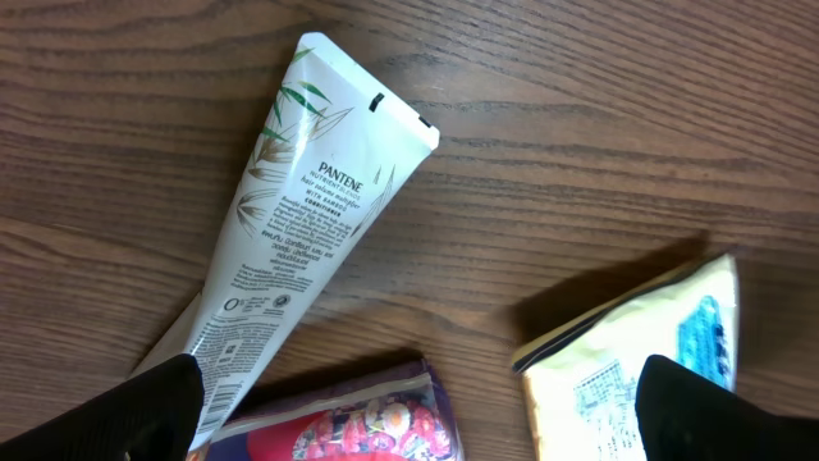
[request] If the packet seen at column 672, row 319 is pushed straight away from the white tube seen at column 346, row 142, which way does the packet seen at column 672, row 319 slide in the image, left or right?
[reply] Right.
[request] If this photo were printed on thin paper and held up to a light, would the packet seen at column 672, row 319 look to the left or right of the white tube seen at column 346, row 142 when seen from the front?
[reply] Right.
[request] Were the photo printed and hung upside down on a wall, which of the packet seen at column 672, row 319 or the white tube seen at column 346, row 142 would be seen nearer the ceiling?
[reply] The packet.
[request] If paint floods the photo upward from the bottom, does the packet seen at column 672, row 319 stay clear of it longer than the white tube seen at column 346, row 142?
[reply] No.
